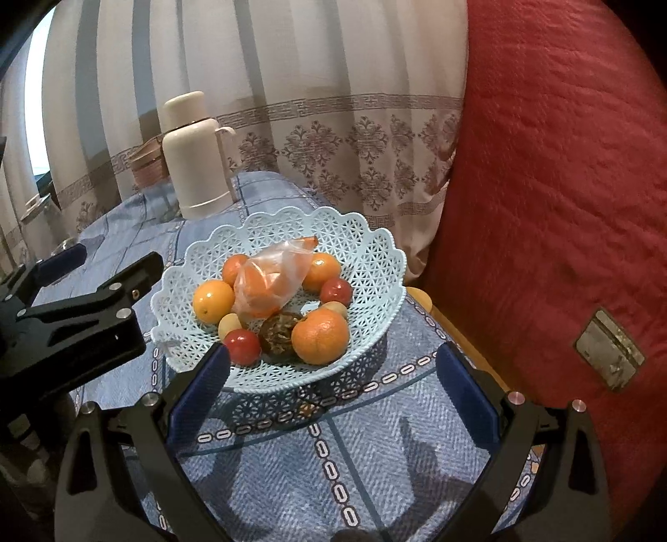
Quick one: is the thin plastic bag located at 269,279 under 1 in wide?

no

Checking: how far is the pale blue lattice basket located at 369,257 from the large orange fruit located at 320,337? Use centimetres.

around 10.7 cm

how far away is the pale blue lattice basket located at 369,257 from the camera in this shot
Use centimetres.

around 23.8 cm

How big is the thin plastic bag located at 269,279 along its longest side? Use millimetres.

around 87 mm

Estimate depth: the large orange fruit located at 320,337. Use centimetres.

around 15.8 cm

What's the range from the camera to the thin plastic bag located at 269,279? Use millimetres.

around 195 mm

